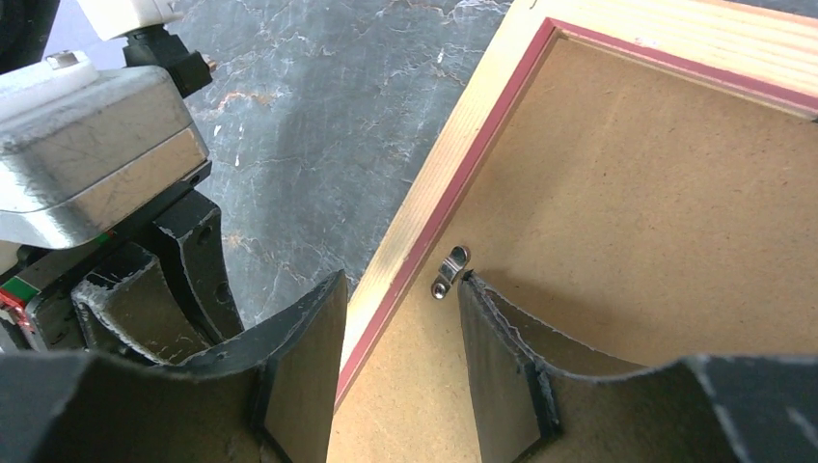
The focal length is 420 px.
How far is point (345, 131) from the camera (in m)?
0.223
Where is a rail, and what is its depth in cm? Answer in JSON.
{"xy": [463, 124], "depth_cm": 15.8}
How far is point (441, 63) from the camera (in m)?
0.185
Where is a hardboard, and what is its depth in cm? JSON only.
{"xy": [627, 194], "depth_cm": 12.8}
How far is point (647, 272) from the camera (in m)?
0.123
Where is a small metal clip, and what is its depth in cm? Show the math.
Pixel: (449, 270)
Edge pixels: (432, 295), (465, 248)
Size in the image = sqrt((465 - 432)^2 + (295 - 248)^2) = 57 px
Actual size ≈ 2.3 cm
Depth = focal length * actual size / size in the image = 420 * 2.3 / 57 = 16.9 cm
